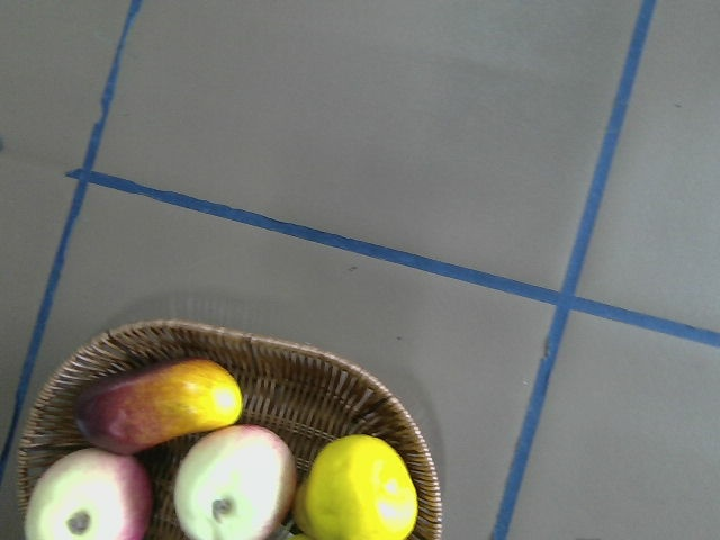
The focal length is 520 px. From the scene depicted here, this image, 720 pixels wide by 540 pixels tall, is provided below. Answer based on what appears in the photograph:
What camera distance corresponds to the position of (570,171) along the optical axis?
0.39 m

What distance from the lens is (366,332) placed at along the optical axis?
402 mm

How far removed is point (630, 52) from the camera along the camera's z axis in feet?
1.27

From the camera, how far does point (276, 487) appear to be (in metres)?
0.34

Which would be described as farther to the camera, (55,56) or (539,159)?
(55,56)

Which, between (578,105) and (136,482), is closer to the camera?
(136,482)

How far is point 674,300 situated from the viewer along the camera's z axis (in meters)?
0.38

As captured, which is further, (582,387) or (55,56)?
(55,56)

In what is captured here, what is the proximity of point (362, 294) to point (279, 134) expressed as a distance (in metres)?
0.14

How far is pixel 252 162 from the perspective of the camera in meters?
0.42

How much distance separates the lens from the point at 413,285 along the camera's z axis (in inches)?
15.73

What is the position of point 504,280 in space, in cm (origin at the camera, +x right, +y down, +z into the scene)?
(10.8, 0.9, 39.1)

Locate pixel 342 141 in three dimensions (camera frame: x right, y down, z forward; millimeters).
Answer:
(-15, -101, 411)

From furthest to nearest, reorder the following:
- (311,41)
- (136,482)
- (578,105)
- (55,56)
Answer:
(55,56) → (311,41) → (578,105) → (136,482)

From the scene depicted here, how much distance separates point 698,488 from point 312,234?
1.105ft

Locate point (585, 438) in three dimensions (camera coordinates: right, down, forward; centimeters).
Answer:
(16.4, 12.4, 38.0)

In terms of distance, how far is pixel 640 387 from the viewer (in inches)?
14.80

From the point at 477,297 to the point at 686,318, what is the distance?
0.487 feet

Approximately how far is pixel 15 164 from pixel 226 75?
0.661ft

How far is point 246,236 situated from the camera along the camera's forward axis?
0.42m

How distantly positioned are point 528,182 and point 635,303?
0.384 ft

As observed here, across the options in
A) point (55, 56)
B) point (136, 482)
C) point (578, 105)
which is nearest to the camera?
point (136, 482)

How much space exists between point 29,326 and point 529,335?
1.340 feet
